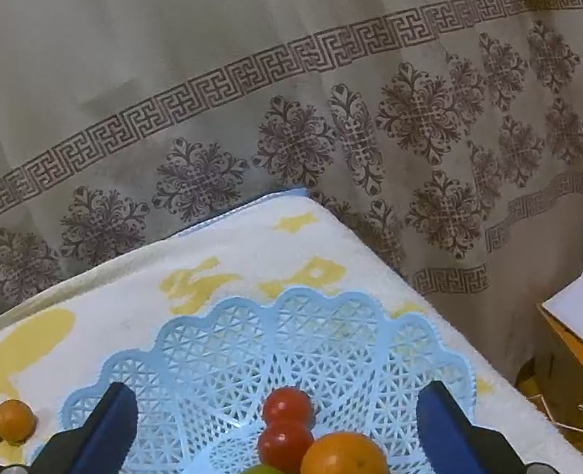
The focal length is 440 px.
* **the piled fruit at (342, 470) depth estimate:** 16.2 centimetres
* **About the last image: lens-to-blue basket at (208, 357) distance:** 26.0 centimetres
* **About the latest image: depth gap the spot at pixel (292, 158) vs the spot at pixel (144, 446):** 42.0 centimetres
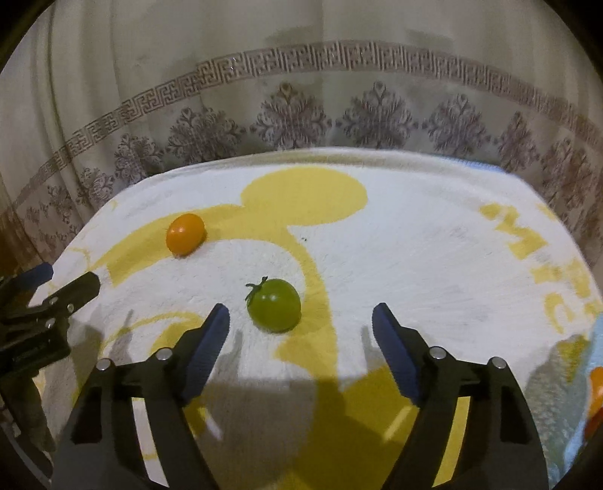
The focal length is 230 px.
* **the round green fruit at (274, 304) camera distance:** 13.5 centimetres
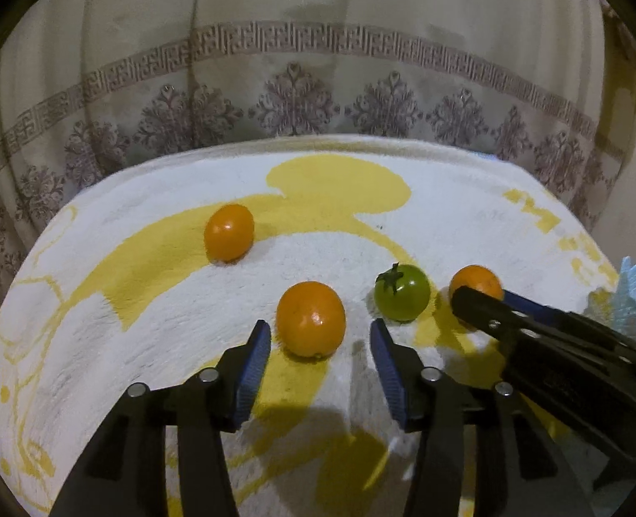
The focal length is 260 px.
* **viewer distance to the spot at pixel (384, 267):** 18.1 centimetres
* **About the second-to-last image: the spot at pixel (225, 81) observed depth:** 29.6 centimetres
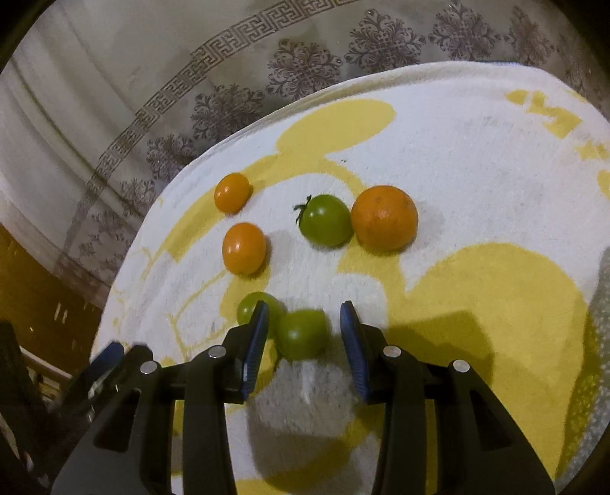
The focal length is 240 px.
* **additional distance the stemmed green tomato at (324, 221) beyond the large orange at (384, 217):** 2.2 centimetres
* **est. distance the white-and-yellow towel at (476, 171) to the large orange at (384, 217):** 8.8 centimetres
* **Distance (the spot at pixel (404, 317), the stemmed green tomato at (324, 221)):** 7.2 centimetres
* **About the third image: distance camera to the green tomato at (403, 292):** 13.8 centimetres
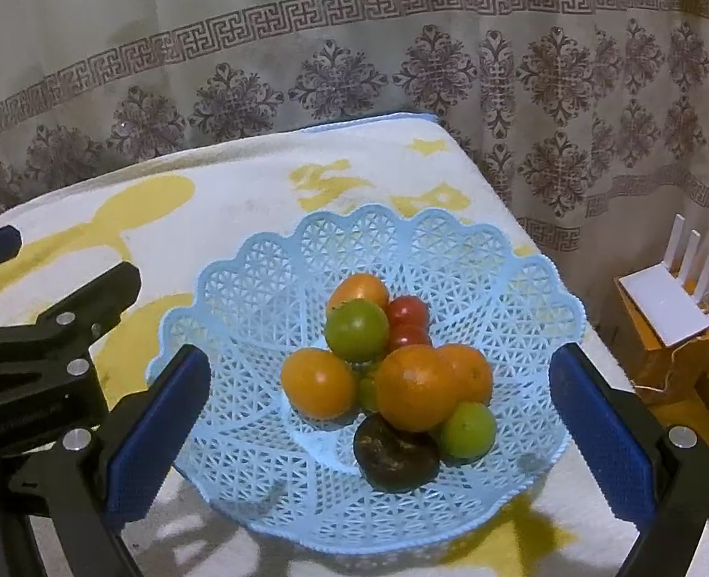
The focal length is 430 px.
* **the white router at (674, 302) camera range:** 75.1 centimetres
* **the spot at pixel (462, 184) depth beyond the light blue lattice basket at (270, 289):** 11.2 centimetres
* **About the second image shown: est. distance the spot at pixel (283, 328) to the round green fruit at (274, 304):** 1.9 centimetres
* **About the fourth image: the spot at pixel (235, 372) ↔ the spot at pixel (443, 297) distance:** 10.4 centimetres
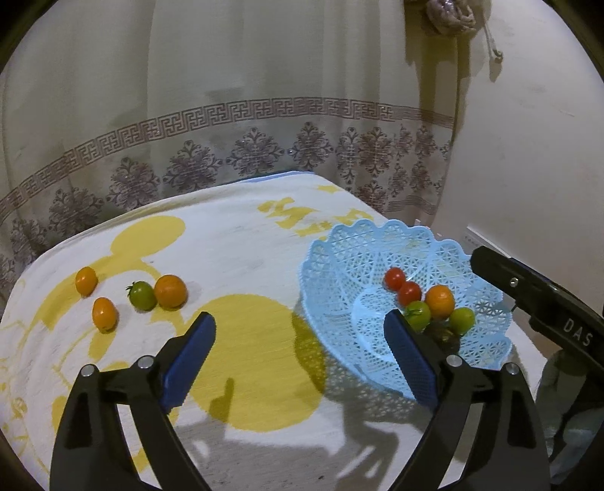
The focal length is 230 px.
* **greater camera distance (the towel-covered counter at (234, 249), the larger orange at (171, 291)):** the towel-covered counter
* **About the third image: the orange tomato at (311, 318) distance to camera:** 12.4 centimetres
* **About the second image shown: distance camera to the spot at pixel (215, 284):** 18.2 centimetres
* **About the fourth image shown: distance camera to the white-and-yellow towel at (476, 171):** 12.4 centimetres
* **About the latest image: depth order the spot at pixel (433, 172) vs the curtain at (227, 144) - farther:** the spot at pixel (433, 172)
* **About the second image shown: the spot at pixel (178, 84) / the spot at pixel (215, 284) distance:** 39.9 centimetres
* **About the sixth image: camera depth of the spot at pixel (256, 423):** 14.7 centimetres
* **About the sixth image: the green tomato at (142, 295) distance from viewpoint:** 21.9 centimetres
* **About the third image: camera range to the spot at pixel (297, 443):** 10.2 centimetres
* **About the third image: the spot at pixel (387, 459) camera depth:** 9.5 centimetres
